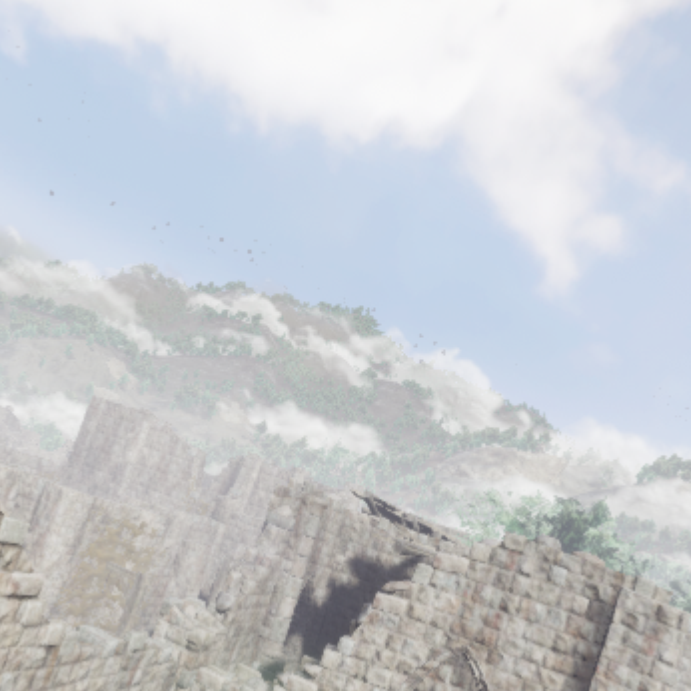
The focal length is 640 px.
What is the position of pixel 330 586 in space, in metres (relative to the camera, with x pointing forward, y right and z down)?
(24.02, -0.63, 9.65)

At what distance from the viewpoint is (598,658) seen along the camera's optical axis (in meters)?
12.7

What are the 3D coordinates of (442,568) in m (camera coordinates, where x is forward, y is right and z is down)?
(14.27, 2.18, 5.22)

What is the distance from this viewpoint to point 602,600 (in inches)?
526

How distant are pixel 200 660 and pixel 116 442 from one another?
35.9 meters

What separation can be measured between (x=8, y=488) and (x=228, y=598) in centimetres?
860

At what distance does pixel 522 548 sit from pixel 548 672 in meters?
2.61

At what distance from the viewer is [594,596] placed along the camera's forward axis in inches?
528

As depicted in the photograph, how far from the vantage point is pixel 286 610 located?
1907 cm

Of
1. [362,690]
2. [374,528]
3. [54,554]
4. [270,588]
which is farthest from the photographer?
[374,528]

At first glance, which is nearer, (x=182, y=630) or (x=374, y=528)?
(x=182, y=630)

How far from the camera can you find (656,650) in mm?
12479

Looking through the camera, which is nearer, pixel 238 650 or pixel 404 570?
pixel 238 650

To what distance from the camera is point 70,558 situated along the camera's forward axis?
74.6 ft

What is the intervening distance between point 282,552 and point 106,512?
9.52 m

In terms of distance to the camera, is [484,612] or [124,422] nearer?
[484,612]

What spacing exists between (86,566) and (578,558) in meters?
18.9

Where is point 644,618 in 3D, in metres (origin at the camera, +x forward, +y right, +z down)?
(12.77, 5.98, 5.62)

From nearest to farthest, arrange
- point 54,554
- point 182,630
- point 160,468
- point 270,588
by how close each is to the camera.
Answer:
point 182,630, point 270,588, point 54,554, point 160,468

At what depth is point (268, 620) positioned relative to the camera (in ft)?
61.4

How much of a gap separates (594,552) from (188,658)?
23638 millimetres

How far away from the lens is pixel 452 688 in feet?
44.1

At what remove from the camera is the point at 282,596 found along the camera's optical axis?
19096 millimetres
